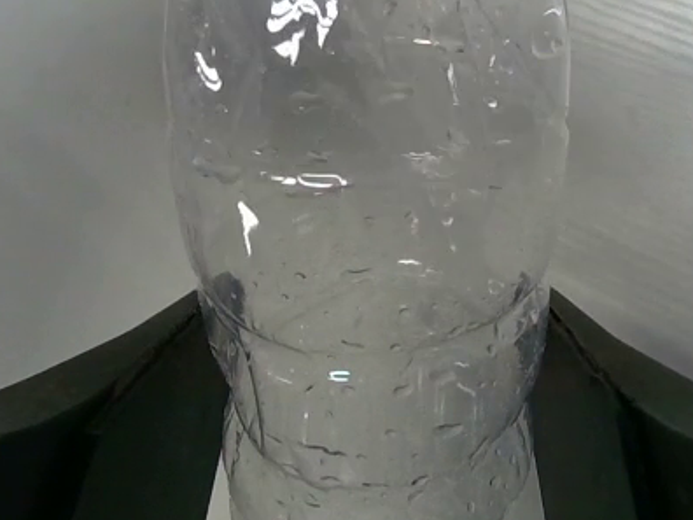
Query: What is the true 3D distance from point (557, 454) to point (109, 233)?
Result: 27.9 cm
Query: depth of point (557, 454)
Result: 12.0 cm
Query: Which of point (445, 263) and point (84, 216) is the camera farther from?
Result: point (84, 216)
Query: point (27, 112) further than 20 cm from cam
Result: yep
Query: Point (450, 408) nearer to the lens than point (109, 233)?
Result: yep
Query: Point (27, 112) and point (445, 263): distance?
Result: 33.5 cm
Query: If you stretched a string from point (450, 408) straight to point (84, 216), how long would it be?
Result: 28.8 cm
